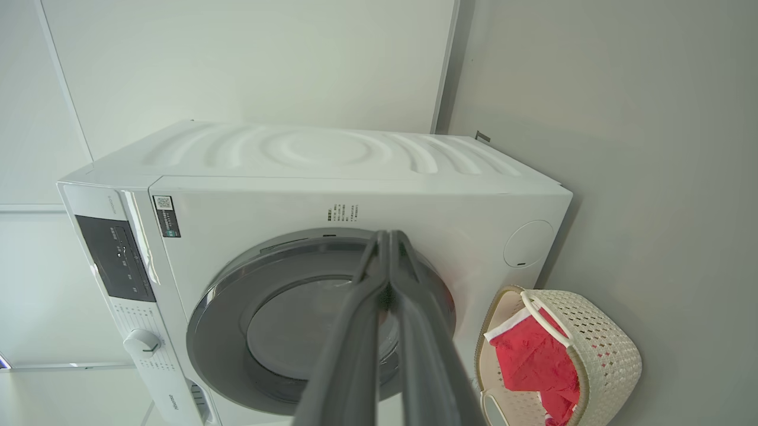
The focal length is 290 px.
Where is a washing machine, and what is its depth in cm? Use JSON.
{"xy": [227, 213], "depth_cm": 40.5}
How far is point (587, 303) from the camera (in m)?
0.486
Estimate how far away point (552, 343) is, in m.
0.460
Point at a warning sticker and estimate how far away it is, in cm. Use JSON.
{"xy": [343, 212], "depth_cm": 44.2}
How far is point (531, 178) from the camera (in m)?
0.542
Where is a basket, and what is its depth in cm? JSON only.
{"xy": [604, 354], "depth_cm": 40.0}
